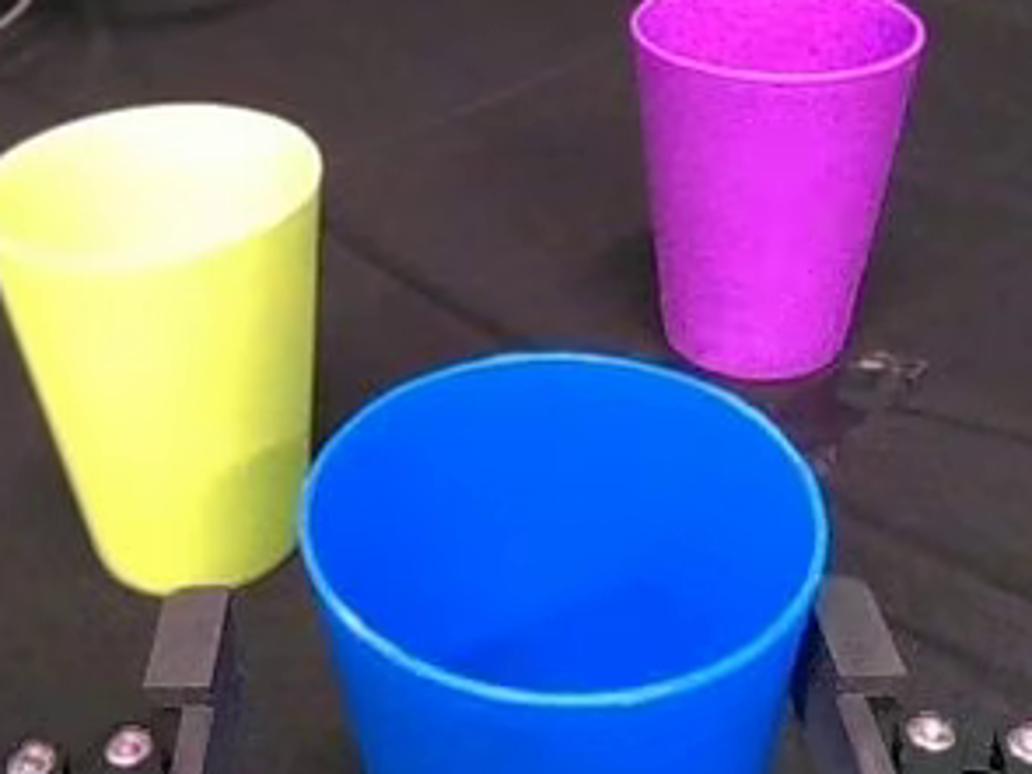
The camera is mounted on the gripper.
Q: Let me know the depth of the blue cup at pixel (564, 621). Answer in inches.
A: Approx. 8.5 in.
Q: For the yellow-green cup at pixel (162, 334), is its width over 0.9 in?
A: Yes.
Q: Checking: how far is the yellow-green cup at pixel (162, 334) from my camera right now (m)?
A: Approx. 0.228 m.
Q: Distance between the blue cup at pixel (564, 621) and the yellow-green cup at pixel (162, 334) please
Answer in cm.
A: Approx. 8.0 cm.
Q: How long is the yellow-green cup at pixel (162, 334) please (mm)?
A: Approx. 95 mm.
